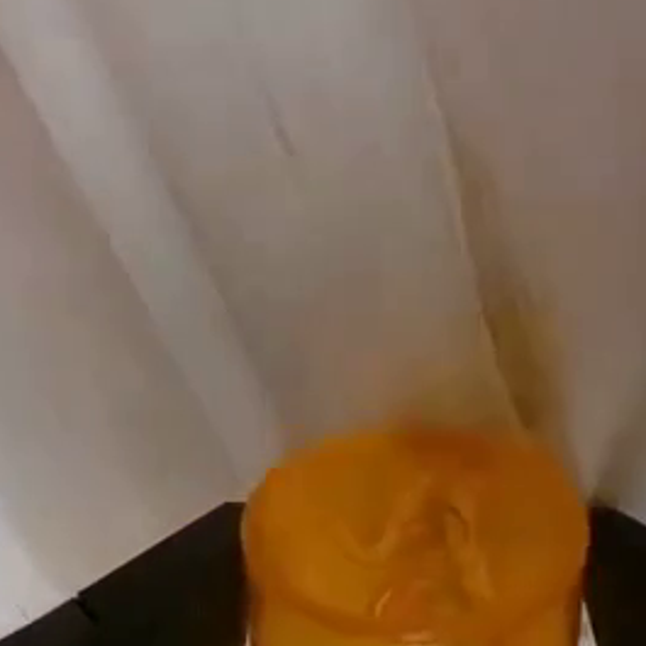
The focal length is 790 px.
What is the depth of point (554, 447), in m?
0.10
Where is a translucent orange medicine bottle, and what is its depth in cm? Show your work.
Pixel: (418, 525)
Edges: (252, 635), (576, 635)
Size in the image = 576 - 252 = 324 px
Physical size ~ 3.7 cm
Depth = focal length * physical size / size in the image = 790 * 3.7 / 324 = 9.0 cm
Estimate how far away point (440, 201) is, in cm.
8.8
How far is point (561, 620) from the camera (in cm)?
8.9
